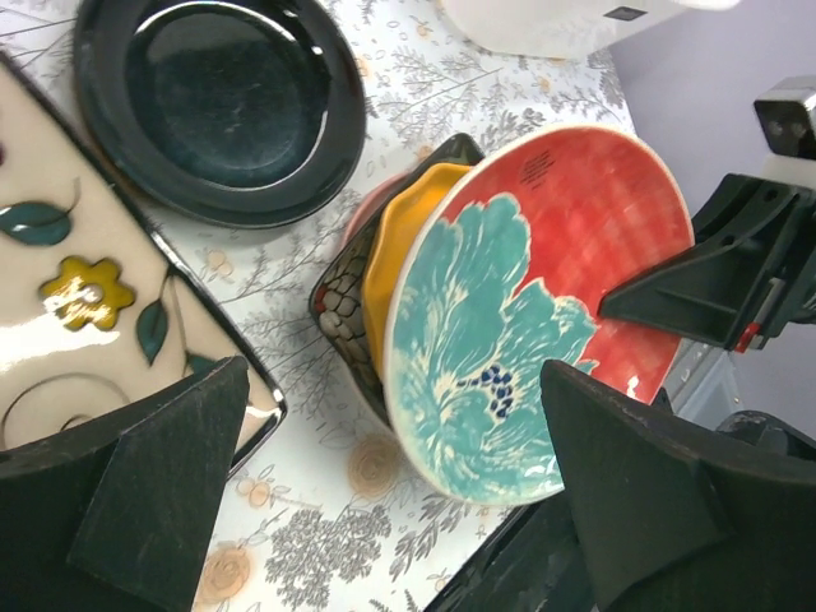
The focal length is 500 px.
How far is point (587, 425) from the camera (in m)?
0.114
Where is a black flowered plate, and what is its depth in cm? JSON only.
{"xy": [335, 302], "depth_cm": 28.9}
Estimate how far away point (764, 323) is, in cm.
29.4
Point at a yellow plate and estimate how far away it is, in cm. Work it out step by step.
Pixel: (412, 207)
Opposite edges: (365, 330), (437, 165)
Size in pixels = √((437 − 365)² + (330 − 165)²) = 180 px
True size ≈ 11.5 cm
Distance from the camera = focal length × true size ÷ size in pixels = 500 × 11.5 ÷ 180 = 31.9 cm
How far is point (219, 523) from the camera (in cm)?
26.6
